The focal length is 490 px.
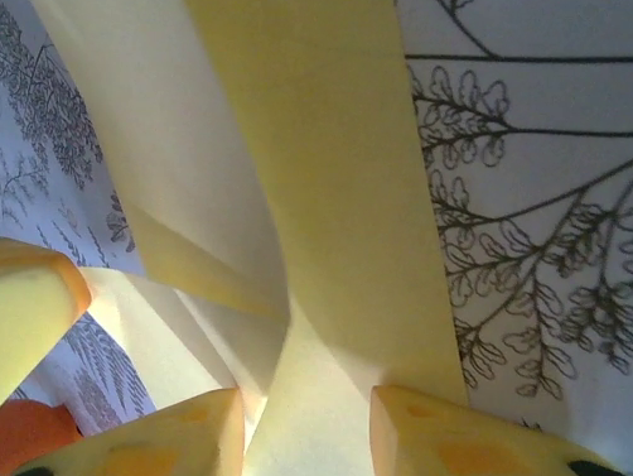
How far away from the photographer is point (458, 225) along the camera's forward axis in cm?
6.9

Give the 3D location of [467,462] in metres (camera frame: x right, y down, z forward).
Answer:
(0.021, 0.032, 0.070)

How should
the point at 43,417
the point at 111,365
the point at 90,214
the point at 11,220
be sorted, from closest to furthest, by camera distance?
the point at 90,214 < the point at 111,365 < the point at 11,220 < the point at 43,417

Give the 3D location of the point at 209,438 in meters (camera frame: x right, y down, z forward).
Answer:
(-0.015, 0.029, 0.070)

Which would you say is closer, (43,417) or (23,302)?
(23,302)

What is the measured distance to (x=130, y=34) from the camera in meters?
0.107

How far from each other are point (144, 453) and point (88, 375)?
0.230 metres

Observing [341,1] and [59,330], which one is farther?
[59,330]

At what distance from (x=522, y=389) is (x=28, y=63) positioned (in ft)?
0.574

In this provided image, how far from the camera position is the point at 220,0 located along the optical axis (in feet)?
0.275

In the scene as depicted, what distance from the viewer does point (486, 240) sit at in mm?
66

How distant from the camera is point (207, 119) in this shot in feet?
0.326

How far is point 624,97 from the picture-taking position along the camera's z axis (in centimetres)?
4.9

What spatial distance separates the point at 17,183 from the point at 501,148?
0.779 ft

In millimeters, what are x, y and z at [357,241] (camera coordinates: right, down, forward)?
(7, 1, 83)

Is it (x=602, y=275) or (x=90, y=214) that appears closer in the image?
(x=602, y=275)

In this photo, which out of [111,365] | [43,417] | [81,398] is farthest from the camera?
[43,417]

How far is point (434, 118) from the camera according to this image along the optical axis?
0.065 metres

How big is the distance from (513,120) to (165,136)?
81 millimetres

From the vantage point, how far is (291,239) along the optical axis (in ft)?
0.313

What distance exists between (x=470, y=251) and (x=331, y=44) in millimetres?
36

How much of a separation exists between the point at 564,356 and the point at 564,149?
0.027 metres

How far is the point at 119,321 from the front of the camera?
0.602 feet
